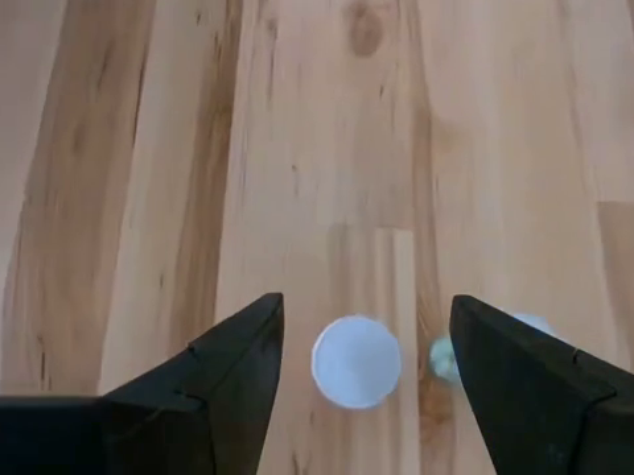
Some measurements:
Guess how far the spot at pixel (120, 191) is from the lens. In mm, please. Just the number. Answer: 196
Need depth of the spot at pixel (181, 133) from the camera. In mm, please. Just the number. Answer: 205
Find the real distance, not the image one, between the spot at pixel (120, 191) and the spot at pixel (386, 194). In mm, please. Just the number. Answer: 121
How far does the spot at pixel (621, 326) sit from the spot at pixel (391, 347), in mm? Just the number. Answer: 137
